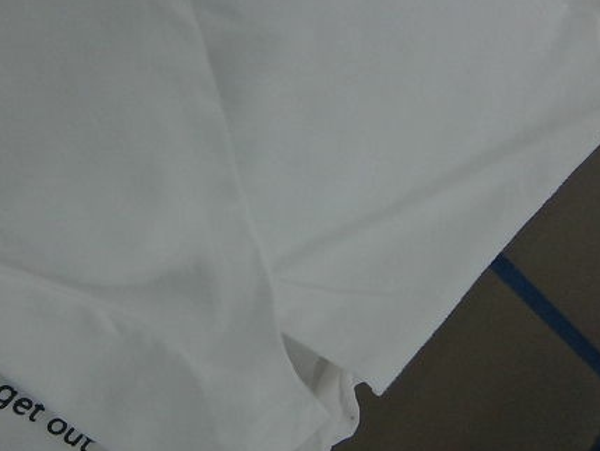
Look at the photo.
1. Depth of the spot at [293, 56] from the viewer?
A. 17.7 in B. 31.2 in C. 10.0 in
C
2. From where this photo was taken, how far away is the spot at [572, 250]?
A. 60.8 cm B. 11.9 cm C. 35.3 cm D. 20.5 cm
C
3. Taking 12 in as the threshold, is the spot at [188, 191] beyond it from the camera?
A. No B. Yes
A
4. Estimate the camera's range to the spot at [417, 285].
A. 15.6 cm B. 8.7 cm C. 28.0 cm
C
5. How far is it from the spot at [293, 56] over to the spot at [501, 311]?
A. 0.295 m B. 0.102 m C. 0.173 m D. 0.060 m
C
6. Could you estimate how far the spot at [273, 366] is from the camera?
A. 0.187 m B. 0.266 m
B
